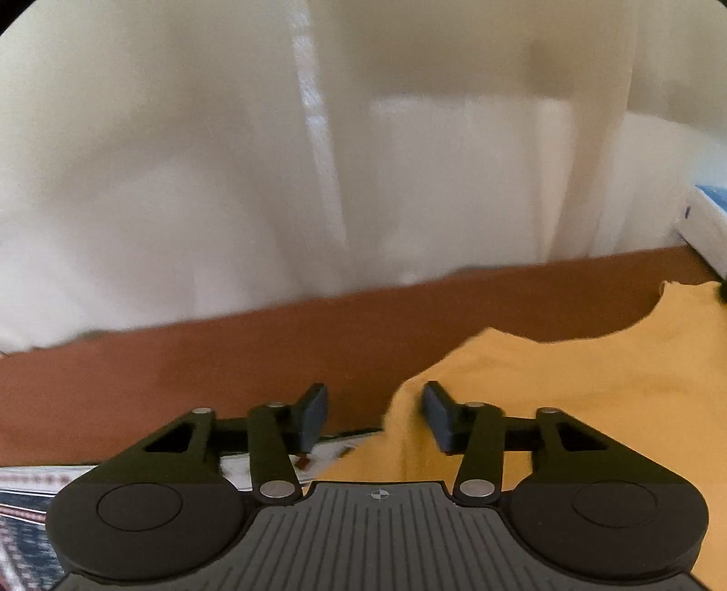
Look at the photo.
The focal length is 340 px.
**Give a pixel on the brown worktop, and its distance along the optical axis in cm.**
x=182, y=364, 20cm

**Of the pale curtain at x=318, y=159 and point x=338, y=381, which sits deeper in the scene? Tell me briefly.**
It would be point x=338, y=381.

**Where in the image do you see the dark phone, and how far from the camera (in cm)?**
I can't answer that: there isn't a dark phone in the photo.

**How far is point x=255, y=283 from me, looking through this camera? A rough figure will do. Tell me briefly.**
That's 22cm.

